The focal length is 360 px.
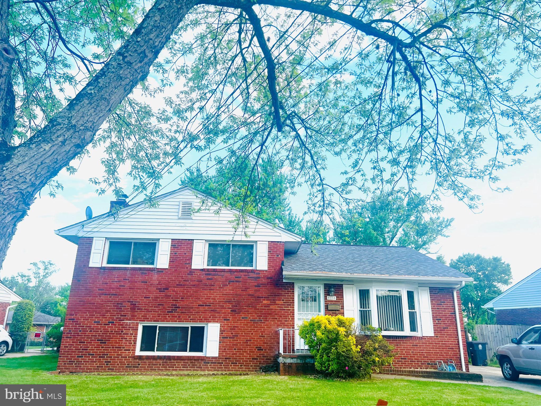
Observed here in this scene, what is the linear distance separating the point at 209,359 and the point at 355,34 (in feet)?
33.0

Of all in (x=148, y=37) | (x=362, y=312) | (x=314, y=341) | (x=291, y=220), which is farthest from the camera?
(x=291, y=220)

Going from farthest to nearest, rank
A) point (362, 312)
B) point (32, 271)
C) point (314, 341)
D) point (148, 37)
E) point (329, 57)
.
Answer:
point (32, 271)
point (362, 312)
point (314, 341)
point (329, 57)
point (148, 37)

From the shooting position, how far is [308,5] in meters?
5.16

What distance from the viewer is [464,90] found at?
6387 mm

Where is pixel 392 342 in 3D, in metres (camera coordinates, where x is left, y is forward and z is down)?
(-3.97, 11.82, 4.57)

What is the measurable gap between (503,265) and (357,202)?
50157 millimetres

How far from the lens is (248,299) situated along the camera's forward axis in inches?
473

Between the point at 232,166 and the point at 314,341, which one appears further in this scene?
the point at 314,341

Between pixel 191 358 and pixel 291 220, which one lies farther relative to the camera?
pixel 291 220

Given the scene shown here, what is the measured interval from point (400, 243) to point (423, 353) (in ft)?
54.3

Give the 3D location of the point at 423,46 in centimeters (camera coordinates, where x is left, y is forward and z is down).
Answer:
(-269, 634, -274)

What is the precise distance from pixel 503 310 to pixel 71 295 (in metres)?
21.7

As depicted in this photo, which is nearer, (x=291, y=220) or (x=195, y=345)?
(x=195, y=345)

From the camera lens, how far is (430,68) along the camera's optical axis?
6.30 meters

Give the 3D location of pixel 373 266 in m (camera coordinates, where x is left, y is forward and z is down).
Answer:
(-3.72, 13.07, 2.31)

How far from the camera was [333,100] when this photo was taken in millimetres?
7449

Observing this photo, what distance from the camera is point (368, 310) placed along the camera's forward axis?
480 inches

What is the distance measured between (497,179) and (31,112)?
26.0 feet

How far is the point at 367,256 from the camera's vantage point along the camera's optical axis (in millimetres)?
14695

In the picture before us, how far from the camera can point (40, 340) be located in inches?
1201

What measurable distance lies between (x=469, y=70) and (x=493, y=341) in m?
17.1

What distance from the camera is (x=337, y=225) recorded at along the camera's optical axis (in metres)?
7.36
